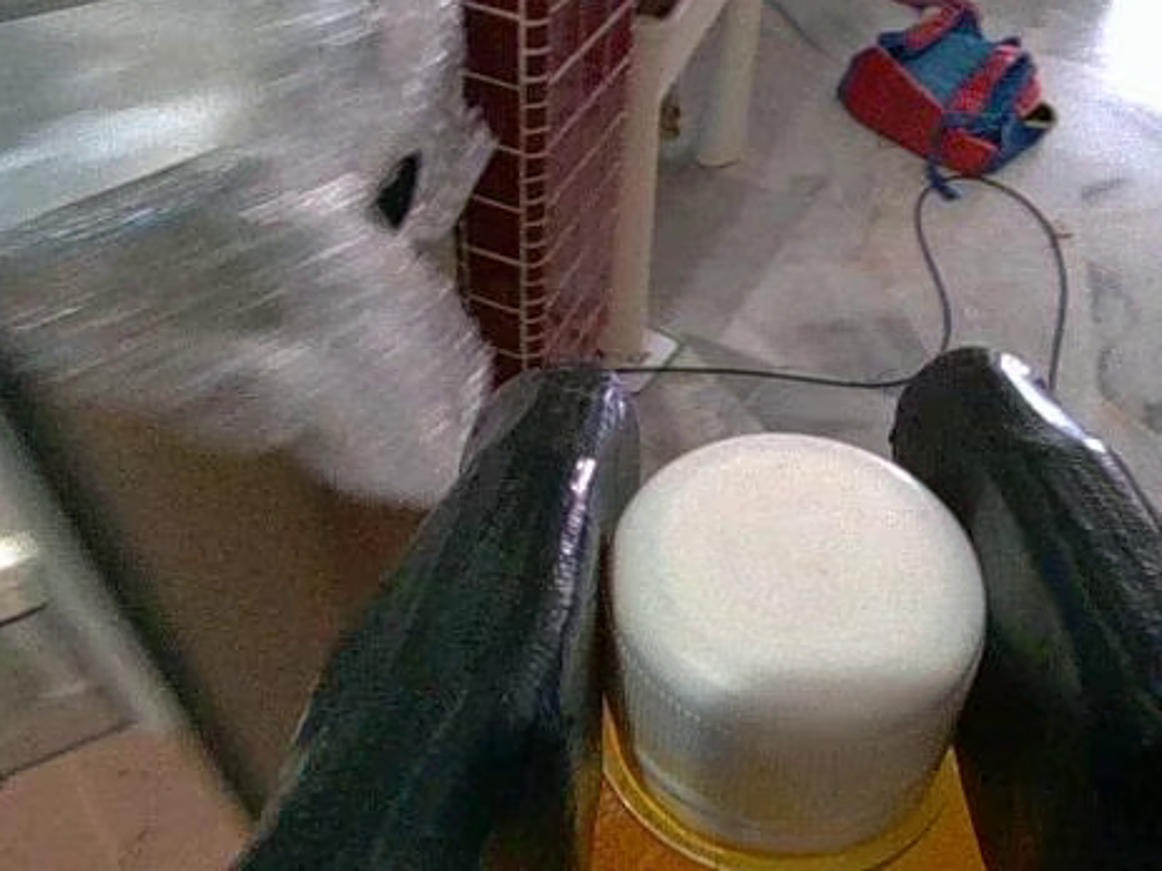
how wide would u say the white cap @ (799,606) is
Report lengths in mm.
24 mm.

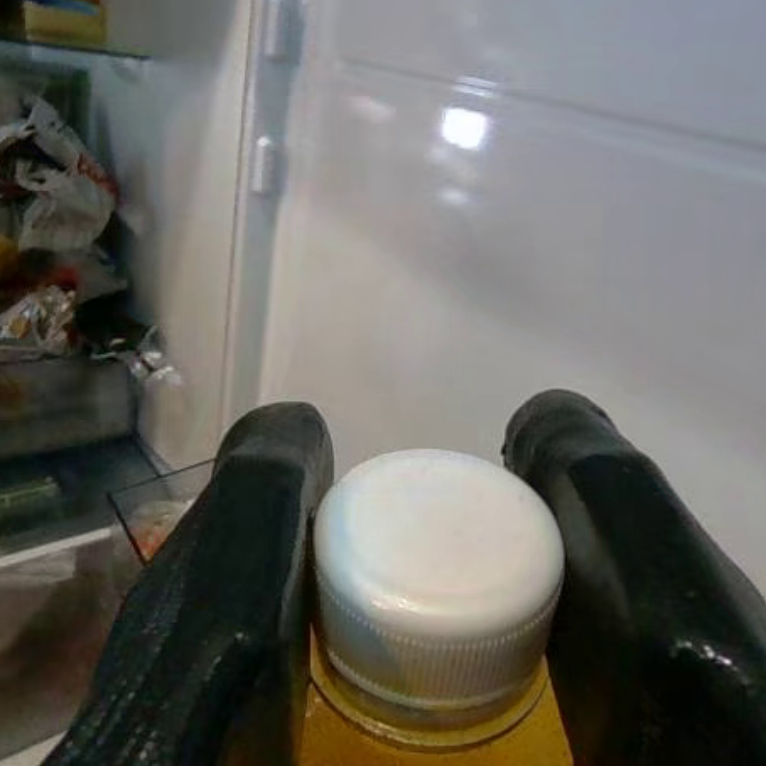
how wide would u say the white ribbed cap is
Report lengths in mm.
24 mm.

